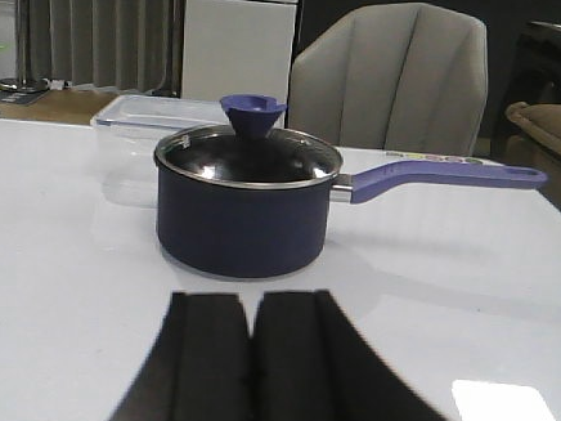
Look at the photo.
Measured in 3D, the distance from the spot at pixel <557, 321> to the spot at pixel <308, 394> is 51.6 centimeters.
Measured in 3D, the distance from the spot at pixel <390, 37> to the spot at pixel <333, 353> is 158.8 centimeters.
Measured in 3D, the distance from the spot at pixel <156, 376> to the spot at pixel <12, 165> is 71.6 centimeters.
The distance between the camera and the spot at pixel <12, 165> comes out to 73.6 centimeters.
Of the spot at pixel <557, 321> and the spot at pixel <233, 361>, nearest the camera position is the spot at pixel <233, 361>.
